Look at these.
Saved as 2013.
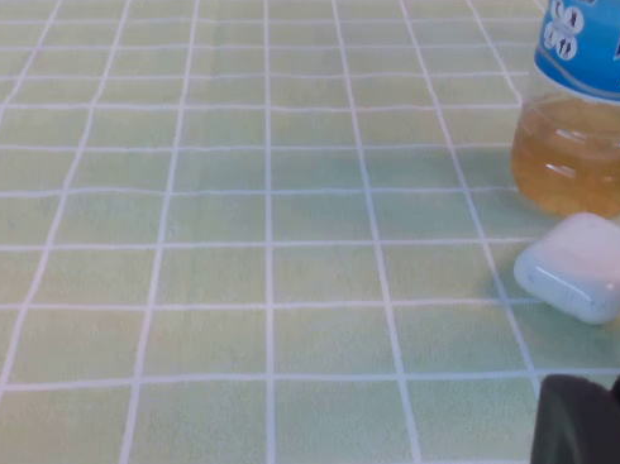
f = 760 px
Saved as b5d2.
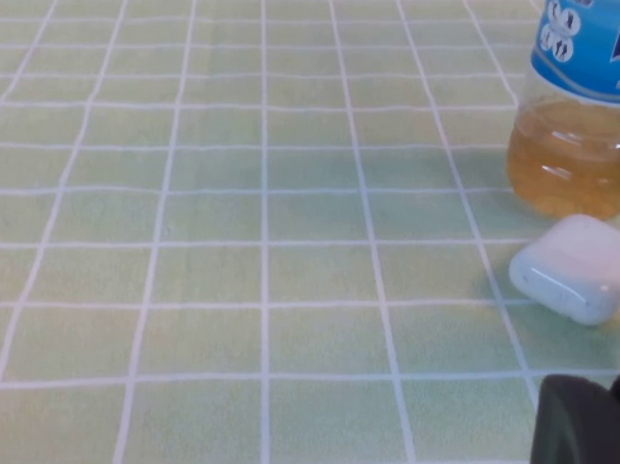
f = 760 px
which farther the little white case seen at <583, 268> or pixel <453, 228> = pixel <453, 228>
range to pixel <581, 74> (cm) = 31.2
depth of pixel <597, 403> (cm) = 9.9
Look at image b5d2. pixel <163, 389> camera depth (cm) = 27.2
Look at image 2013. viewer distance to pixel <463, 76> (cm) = 46.6
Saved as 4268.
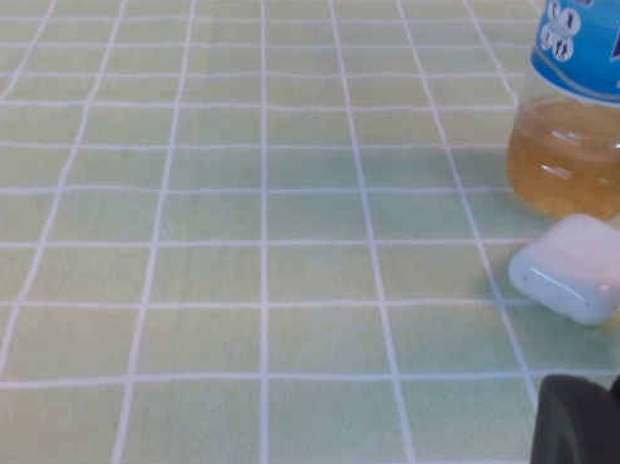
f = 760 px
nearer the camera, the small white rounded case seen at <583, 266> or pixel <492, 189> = small white rounded case seen at <583, 266>
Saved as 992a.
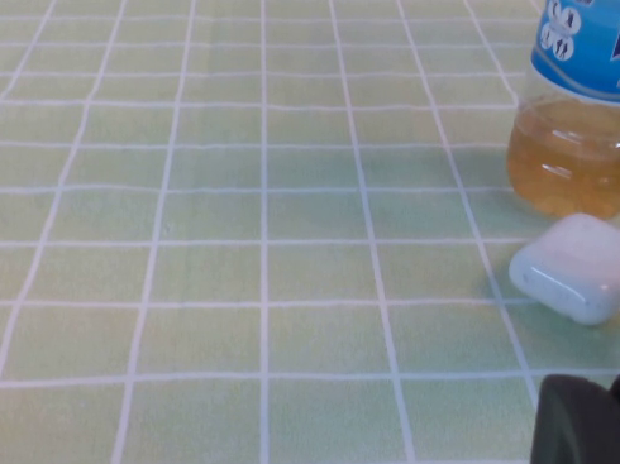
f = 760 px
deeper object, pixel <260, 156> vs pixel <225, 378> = pixel <260, 156>
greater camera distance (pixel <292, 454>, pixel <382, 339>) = pixel <382, 339>
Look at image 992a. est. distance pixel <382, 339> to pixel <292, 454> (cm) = 6.3
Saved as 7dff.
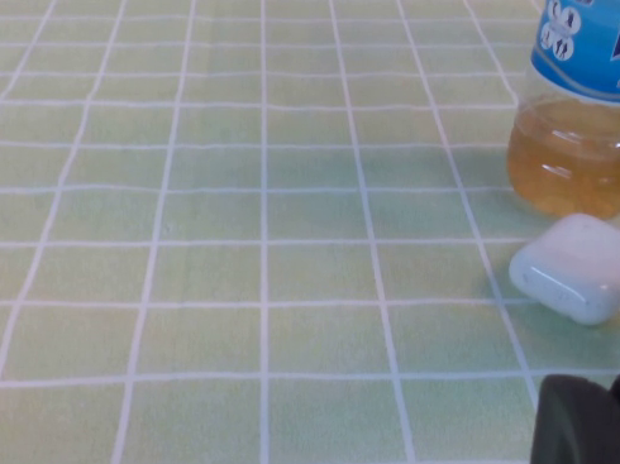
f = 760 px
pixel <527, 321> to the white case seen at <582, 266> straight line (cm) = 3.0
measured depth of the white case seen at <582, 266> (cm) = 30.0
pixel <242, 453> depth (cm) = 25.1
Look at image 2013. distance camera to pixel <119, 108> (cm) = 42.8
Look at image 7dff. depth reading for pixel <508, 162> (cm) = 37.2
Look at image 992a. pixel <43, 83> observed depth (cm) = 44.2
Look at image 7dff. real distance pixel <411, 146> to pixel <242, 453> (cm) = 20.8
